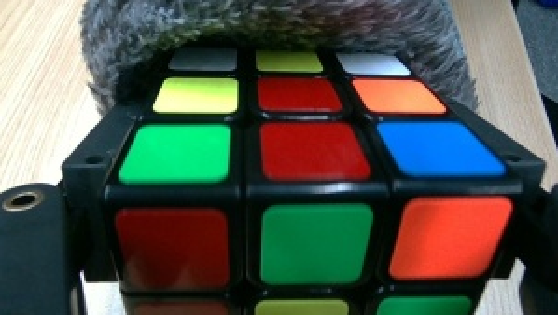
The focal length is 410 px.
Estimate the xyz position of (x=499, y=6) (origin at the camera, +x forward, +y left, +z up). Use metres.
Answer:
(0.261, -0.142, 0.098)

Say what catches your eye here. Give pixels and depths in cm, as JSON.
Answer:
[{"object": "scrambled puzzle cube", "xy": [310, 196], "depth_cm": 6.2}]

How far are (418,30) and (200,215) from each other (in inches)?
3.16

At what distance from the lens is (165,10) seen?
0.092m

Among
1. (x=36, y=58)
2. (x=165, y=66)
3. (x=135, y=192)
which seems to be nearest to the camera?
(x=135, y=192)

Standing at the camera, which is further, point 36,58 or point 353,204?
point 36,58

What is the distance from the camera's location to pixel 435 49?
4.44 inches

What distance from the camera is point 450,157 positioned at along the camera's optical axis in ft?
0.229

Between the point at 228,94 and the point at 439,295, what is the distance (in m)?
0.055

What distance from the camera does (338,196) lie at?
2.46 inches

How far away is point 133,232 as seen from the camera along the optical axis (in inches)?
2.49

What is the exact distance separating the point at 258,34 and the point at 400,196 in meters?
0.054

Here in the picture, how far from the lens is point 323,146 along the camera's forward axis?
71mm

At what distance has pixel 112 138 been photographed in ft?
0.255

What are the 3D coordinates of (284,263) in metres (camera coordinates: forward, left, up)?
(0.069, -0.001, -0.018)

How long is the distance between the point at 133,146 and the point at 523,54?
0.805 feet

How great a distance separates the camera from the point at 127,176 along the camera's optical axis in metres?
0.063

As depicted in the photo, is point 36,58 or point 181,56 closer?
point 181,56
